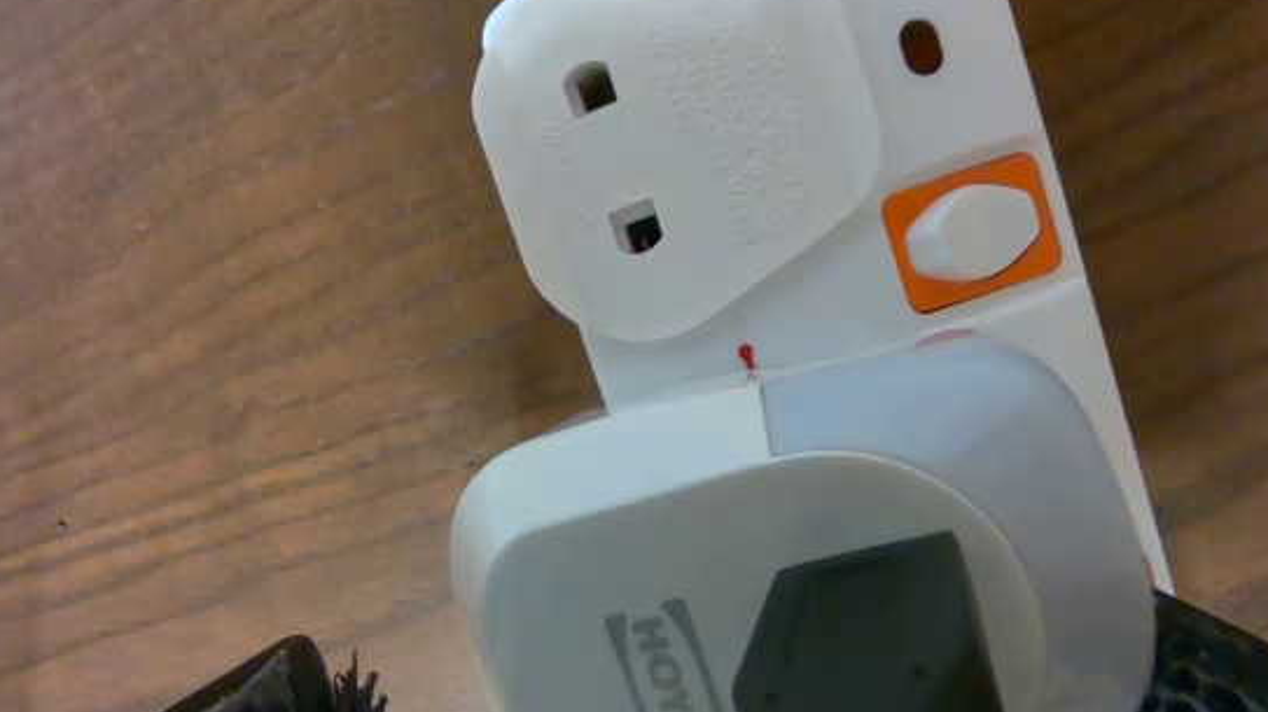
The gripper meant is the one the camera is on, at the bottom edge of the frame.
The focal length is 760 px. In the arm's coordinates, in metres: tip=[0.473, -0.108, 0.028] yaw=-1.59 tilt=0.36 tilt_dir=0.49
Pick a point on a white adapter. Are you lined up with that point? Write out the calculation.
White adapter: pixel (767, 145)
Going straight down, the gripper lands at: (682, 677)
Offset right in the image ~ 0.009 m
Offset up in the image ~ 0.065 m
Image right, in the arm's axes = (cos(yaw), sin(yaw)) = (cos(-1.59), sin(-1.59)) = (-0.019, -1.000)
Image up, in the arm's axes = (-sin(yaw), cos(yaw)) = (1.000, -0.019)
Move = offset right * image right + offset up * image up = 0.009 * (-0.019, -1.000) + 0.065 * (1.000, -0.019) = (0.065, -0.010) m
Target = tip + move = (0.473, -0.108) + (0.065, -0.010) = (0.538, -0.118) m
Distance to move = sqrt(0.065**2 + (-0.010)**2) = 0.066 m
Lined up (within 0.02 m)? 0.066 >= 0.02, so no
